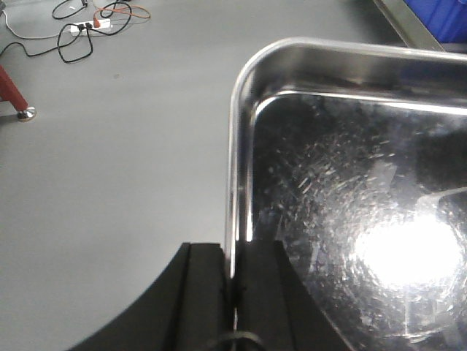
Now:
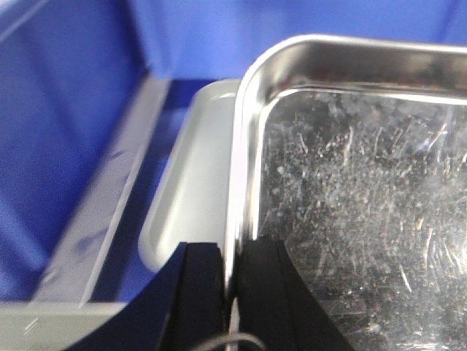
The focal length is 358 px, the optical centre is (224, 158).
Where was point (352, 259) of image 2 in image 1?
[341, 255]
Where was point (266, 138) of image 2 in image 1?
[257, 139]
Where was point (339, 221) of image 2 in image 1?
[328, 218]
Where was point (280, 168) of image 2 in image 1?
[270, 168]
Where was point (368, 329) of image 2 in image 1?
[360, 322]
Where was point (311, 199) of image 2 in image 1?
[301, 198]
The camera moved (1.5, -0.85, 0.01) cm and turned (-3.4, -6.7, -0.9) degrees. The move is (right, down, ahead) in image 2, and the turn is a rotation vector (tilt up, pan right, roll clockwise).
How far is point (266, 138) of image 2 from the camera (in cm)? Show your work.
Same point in image 1: (257, 139)
Lens distortion: small
Without the rotation = (257, 139) rotated by (3.4, 6.7, 0.9) degrees = (301, 118)
Parallax in x = 301 − 266 = 35 px
Pixels from centre = 301 − 224 = 77 px
Depth = (focal length × move right − pixels from centre × move ahead) / parallax = (358 × 1.5 − 77 × 0.01) / 35 = (537 − 0.77) / 35 = 536.23 / 35 = 15.3 cm
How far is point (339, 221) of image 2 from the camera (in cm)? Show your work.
Same point in image 1: (328, 218)
Lens distortion: small
Without the rotation = (328, 218) rotated by (3.4, 6.7, 0.9) degrees = (373, 200)
Parallax in x = 373 − 339 = 34 px
Pixels from centre = 373 − 224 = 149 px
Depth = (focal length × move right − pixels from centre × move ahead) / parallax = (358 × 1.5 − 149 × 0.01) / 34 = (537 − 1.49) / 34 = 535.51 / 34 = 15.8 cm
